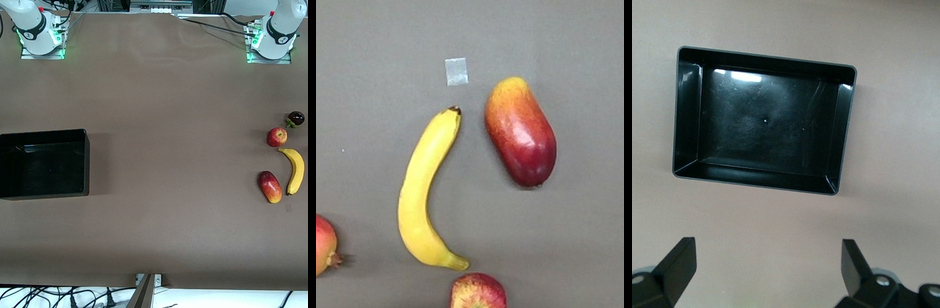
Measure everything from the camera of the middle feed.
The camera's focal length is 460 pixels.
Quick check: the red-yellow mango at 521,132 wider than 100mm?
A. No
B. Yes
A
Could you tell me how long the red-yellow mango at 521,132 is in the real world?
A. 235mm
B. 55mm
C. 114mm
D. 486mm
C
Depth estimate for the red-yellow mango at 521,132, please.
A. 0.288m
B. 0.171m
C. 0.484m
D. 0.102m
C
